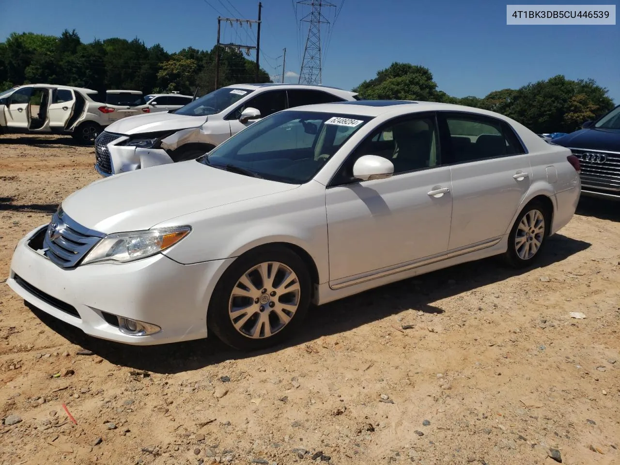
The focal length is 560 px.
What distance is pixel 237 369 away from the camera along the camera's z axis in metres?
3.56

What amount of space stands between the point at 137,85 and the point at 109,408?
244ft

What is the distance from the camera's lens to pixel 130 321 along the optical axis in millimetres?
3332

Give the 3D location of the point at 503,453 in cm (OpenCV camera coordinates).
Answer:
(101, 115, 290)

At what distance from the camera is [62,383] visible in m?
3.30

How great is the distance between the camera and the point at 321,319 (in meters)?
4.39

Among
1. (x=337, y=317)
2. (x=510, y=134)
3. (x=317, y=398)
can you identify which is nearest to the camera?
(x=317, y=398)

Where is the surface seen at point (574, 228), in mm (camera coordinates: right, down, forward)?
(3566, -55, 7543)

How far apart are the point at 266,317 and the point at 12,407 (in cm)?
153

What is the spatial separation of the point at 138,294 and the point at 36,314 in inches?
52.7

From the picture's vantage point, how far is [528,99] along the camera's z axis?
34719mm

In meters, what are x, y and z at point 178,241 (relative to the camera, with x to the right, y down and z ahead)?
(-0.78, 0.06, 3.32)

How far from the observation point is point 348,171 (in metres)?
4.09

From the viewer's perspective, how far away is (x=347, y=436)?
299 centimetres

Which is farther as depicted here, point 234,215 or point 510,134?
point 510,134

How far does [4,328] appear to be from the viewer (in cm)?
389

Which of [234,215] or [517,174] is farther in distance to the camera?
[517,174]

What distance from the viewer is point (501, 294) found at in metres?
5.05

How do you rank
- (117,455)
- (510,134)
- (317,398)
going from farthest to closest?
(510,134)
(317,398)
(117,455)

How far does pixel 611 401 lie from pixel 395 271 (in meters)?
1.70

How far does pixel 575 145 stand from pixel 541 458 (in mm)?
6881

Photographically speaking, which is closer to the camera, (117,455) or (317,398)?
(117,455)

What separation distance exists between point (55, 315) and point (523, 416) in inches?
113
